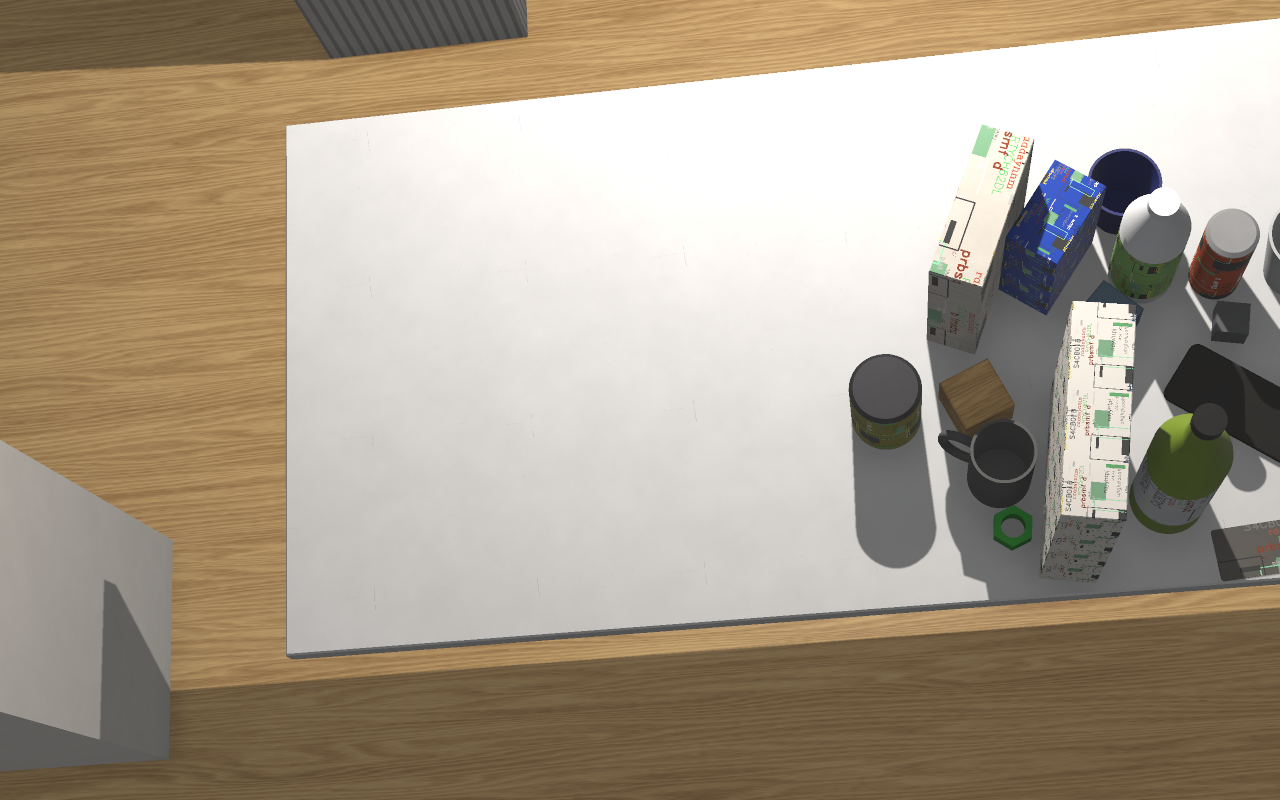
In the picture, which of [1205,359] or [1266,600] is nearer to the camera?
[1205,359]

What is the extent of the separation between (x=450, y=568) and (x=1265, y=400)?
0.875 metres

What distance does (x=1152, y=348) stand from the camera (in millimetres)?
2038

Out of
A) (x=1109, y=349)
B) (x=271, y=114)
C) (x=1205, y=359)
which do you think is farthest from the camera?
(x=271, y=114)

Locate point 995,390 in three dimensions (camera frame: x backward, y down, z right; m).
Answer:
(-1.989, -0.010, 0.367)

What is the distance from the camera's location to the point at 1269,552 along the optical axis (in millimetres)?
1961

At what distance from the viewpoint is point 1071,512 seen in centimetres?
170.9

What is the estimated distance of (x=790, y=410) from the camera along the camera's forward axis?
2.071m

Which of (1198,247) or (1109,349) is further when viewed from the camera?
(1198,247)

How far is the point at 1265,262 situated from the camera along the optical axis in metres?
2.009

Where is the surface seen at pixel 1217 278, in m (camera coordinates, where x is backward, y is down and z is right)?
(-1.980, -0.125, 0.594)

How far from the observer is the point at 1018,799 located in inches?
111.72

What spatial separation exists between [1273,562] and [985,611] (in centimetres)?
98.3

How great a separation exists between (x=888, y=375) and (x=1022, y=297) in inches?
8.07

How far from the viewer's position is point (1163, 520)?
76.00 inches

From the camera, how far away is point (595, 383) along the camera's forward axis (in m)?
2.109

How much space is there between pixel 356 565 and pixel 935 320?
0.673 m
